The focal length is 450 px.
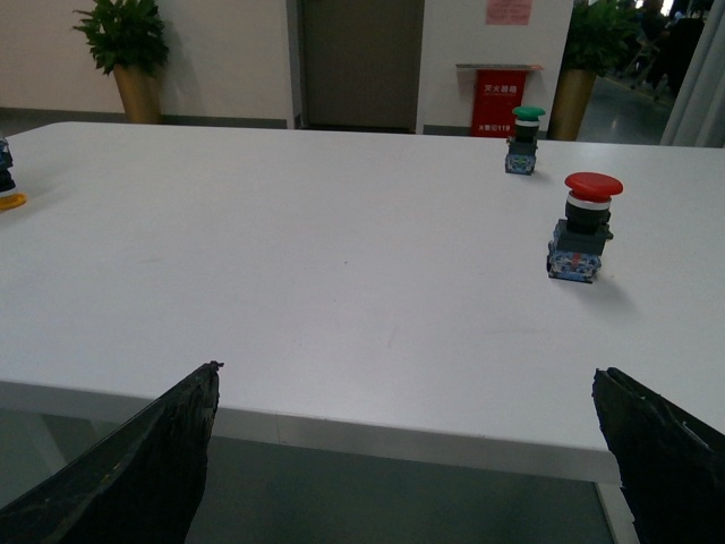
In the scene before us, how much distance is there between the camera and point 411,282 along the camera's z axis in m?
0.339

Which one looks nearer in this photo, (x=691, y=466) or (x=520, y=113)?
(x=691, y=466)

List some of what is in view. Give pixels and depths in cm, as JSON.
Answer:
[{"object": "red mushroom button", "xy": [587, 228], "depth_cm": 30.9}, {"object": "green-capped button", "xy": [525, 137], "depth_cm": 54.9}]

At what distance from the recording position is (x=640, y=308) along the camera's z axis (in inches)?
12.09

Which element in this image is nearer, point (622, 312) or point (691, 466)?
point (691, 466)

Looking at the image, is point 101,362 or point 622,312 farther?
point 622,312

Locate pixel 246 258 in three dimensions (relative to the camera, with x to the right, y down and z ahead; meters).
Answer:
(-0.096, -0.015, 0.370)

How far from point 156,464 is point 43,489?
0.051 feet

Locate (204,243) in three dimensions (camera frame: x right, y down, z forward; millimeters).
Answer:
(-139, -30, 394)

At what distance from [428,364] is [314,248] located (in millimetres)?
168

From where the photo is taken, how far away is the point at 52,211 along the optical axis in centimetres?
45.3

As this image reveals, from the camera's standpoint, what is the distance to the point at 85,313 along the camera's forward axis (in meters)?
0.303

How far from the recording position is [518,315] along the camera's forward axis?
0.300 m

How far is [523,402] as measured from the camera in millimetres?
234

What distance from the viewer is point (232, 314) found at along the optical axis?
0.991 ft

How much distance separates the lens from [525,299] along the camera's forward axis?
1.041ft

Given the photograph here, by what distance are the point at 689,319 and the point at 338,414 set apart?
9.67 inches

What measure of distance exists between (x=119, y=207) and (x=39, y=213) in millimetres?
75
